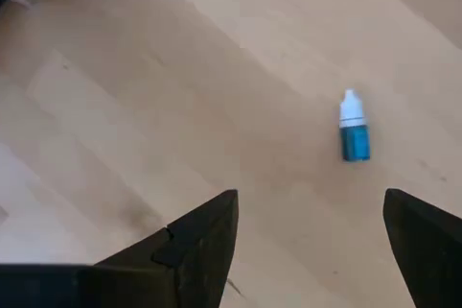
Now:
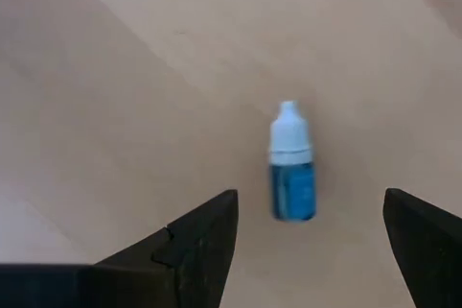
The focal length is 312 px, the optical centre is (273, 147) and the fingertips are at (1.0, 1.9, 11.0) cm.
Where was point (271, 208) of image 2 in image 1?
[342, 155]
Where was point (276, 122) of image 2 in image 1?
[343, 103]
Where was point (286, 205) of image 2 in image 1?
[351, 151]
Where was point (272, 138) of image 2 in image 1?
[341, 112]
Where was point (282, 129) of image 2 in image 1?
[346, 106]
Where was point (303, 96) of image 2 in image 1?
[361, 89]
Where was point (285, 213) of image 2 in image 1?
[351, 157]
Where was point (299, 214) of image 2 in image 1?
[361, 155]
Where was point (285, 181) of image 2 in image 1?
[350, 137]
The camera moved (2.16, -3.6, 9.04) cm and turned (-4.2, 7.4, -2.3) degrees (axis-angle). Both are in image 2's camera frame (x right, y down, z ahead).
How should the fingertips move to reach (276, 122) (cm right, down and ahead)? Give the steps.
Match in image 1: (343, 103)
Lens distortion: small
With the camera's turn undone = (343, 103) rotated by (4.2, -7.4, 2.3) degrees = (304, 83)
Shift in y = 83 - 122 = -39 px
Pixels from centre = 83 - 147 = -64 px
Depth = (focal length · move down - pixels from centre · move ahead) / shift = (312 · (-3.6) - (-64) · 9.04) / (-39) = (-1123.2 - (-578.56)) / (-39) = -544.64 / (-39) = 14.0 cm
Right of the camera = (x - centre x) · depth / focal length = (276 - 273) · 14.0 / 312 = 0.1 cm
Down from the camera = (y - centre y) · depth / focal length = (122 - 147) · 14.0 / 312 = -1.1 cm
Offset = (right, down, depth) - fingertips = (0.1, -1.1, 14.0) - (1.0, 1.9, 11.0) = (-0.9, -3.0, 3.0) cm
Between the fingers? no
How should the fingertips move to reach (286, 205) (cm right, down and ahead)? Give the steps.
Match in image 1: (351, 151)
Lens distortion: small
With the camera's turn undone = (351, 151) rotated by (4.2, -7.4, 2.3) degrees = (310, 131)
Shift in y = 131 - 205 = -74 px
Pixels from centre = 131 - 147 = -16 px
Depth = (focal length · move down - pixels from centre · move ahead) / shift = (312 · (-3.6) - (-16) · 9.04) / (-74) = (-1123.2 - (-144.64)) / (-74) = -978.56 / (-74) = 13.2 cm
Right of the camera = (x - centre x) · depth / focal length = (286 - 273) · 13.2 / 312 = 0.5 cm
Down from the camera = (y - centre y) · depth / focal length = (205 - 147) · 13.2 / 312 = 2.5 cm
Offset = (right, down, depth) - fingertips = (0.5, 2.5, 13.2) - (1.0, 1.9, 11.0) = (-0.5, 0.6, 2.2) cm
Between the fingers? no
